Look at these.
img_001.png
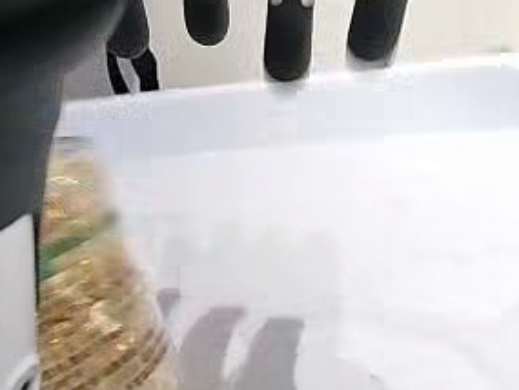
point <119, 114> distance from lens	15 inches.
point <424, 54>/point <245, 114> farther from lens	Point <424, 54>.
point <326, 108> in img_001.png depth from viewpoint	15 inches.
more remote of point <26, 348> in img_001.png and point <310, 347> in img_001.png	Point <310, 347> in img_001.png.
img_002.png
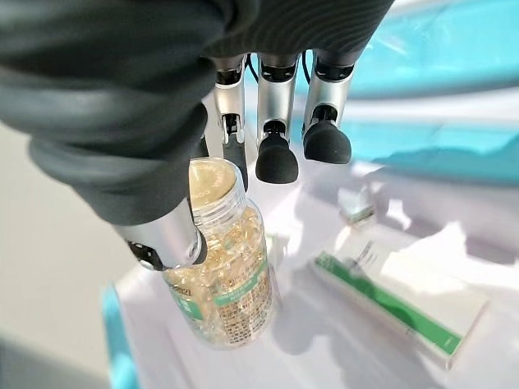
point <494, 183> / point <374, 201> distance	6 inches.
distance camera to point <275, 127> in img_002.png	6 inches.
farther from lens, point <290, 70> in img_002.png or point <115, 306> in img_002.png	Point <115, 306> in img_002.png.
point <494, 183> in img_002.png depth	8 inches.
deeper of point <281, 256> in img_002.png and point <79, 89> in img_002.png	Point <281, 256> in img_002.png.
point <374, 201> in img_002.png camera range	15 inches.
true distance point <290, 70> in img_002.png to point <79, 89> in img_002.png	4 inches.
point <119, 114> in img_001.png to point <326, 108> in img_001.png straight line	6 inches.
